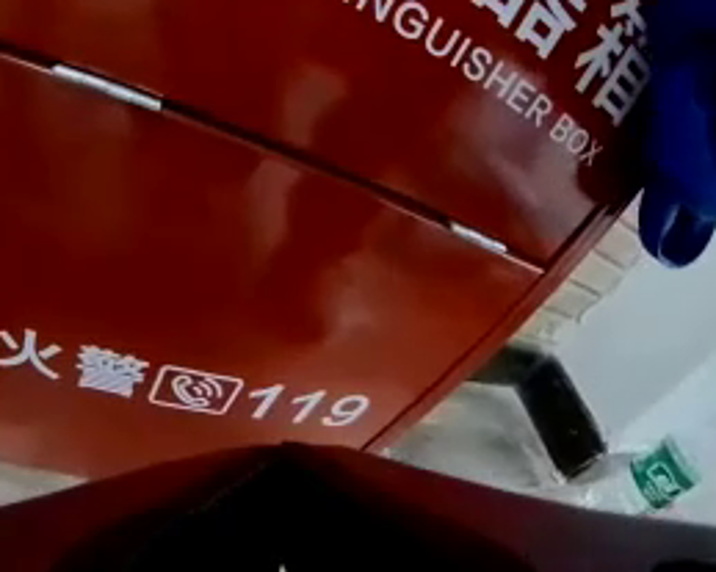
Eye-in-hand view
[INFO] the surface at (92, 457) or the surface at (145, 258) in front: The surface at (145, 258).
[INFO] the surface at (241, 244) depth: 16.3cm.
[INFO] depth to the surface at (545, 48): 13.7cm.
[INFO] camera range to the surface at (31, 426): 21.1cm.
[INFO] depth reading for the surface at (377, 180): 15.9cm.
[INFO] camera range to the surface at (117, 20): 9.5cm.
[INFO] Distance (the surface at (117, 20), the surface at (241, 244)): 9.5cm.
